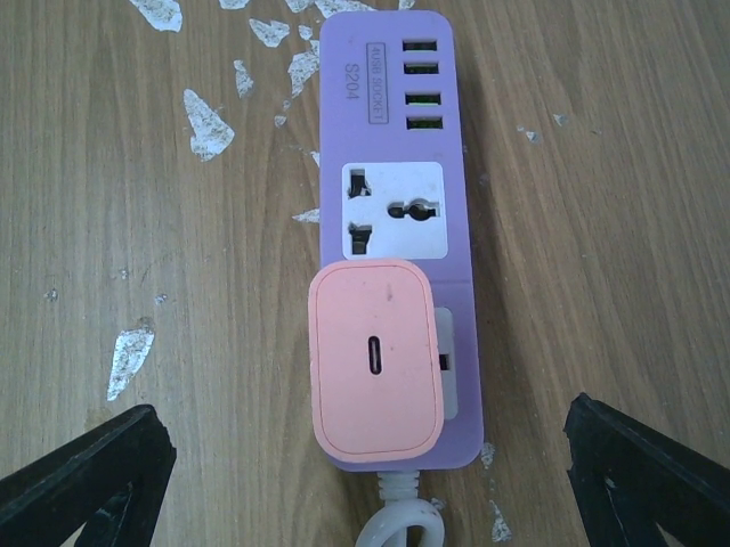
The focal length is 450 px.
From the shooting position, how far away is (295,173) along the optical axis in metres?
0.181

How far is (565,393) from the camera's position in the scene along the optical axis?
0.164m

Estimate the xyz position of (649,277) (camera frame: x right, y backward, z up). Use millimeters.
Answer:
(111, -174, -1)

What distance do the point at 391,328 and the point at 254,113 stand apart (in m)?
0.131

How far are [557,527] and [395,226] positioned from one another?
0.390 feet

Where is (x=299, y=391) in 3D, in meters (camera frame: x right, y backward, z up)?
(-0.025, -0.163, -0.042)

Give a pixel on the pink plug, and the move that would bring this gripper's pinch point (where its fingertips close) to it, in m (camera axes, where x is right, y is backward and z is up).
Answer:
(376, 359), offset (0.002, 0.000, 0.015)

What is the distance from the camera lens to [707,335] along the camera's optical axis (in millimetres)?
169

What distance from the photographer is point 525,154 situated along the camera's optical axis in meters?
0.184

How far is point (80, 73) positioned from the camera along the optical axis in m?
0.189

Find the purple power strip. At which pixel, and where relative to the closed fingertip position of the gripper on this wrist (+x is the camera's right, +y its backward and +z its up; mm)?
(394, 125), offset (9, -57, 84)

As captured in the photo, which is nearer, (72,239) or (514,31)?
(72,239)

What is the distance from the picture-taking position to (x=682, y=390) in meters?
0.165

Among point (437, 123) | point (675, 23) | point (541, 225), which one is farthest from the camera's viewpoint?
point (675, 23)

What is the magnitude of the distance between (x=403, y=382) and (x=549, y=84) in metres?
0.161

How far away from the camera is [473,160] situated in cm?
18.3

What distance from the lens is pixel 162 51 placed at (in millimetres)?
192

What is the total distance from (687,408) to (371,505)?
121mm

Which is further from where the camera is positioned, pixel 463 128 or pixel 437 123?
pixel 463 128
